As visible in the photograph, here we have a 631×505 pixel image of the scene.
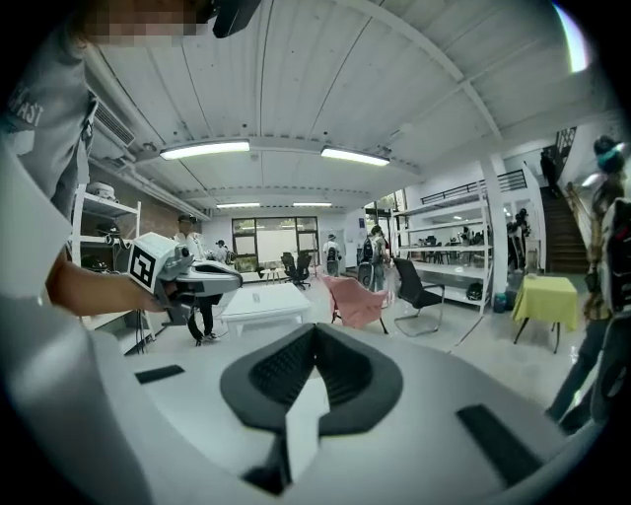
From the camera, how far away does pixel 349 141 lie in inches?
79.21

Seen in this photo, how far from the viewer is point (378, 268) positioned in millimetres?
2211

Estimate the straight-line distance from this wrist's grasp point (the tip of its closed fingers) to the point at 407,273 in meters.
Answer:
1.922

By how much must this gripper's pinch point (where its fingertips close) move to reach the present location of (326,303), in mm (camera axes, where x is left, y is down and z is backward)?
(-305, 1004, -2796)

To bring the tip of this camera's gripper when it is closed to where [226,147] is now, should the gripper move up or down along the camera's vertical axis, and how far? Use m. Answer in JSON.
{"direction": "up", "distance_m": 1.289}

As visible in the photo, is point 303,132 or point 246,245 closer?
point 303,132

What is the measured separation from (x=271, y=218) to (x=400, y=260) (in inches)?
173.21

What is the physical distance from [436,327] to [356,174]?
324.9cm

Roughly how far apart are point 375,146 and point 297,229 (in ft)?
12.047

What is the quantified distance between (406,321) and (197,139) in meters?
3.981

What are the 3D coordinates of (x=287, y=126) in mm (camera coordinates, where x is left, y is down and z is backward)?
(329, -1665, -1661)

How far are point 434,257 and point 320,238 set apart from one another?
3.893 m

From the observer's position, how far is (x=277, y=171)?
2.880 m

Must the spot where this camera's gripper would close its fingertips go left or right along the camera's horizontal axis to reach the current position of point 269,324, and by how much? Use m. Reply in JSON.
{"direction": "left", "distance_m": 0.326}

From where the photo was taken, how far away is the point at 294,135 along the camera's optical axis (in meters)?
1.854

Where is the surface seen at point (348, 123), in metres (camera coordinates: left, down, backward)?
(-0.491, -1.707, -1.629)

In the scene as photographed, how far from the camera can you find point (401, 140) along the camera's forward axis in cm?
186.8

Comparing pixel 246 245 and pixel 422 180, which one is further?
pixel 246 245

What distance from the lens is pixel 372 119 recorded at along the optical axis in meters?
1.523

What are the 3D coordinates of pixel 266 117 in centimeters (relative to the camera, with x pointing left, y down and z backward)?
(56.2, -165.3, -145.8)

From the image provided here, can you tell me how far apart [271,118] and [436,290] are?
3.789 meters

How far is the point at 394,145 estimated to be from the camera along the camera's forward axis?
6.627ft

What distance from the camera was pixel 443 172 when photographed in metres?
2.248

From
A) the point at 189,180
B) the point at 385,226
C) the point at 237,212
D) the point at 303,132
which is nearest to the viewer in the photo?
the point at 303,132

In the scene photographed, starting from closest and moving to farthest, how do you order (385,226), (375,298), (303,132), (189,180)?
(375,298) < (303,132) < (189,180) < (385,226)

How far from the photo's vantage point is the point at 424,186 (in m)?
6.312

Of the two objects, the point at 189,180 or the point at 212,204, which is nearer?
the point at 189,180
